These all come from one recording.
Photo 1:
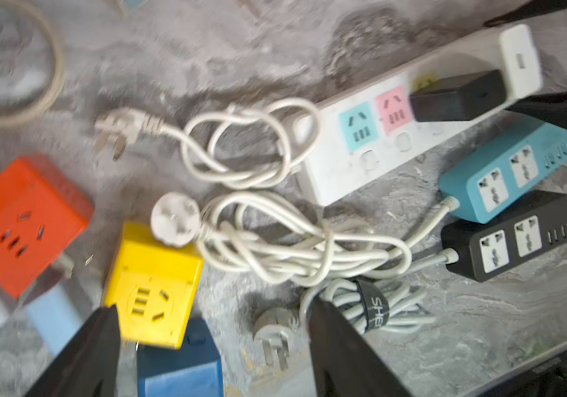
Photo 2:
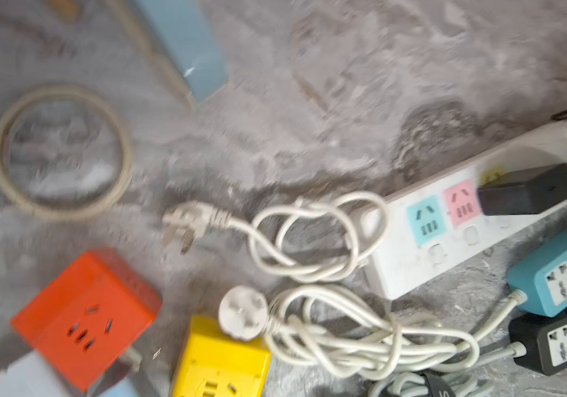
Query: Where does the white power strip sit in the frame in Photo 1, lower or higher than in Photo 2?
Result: higher
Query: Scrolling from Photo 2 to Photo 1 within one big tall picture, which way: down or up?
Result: down
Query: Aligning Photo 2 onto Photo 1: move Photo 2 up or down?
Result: up
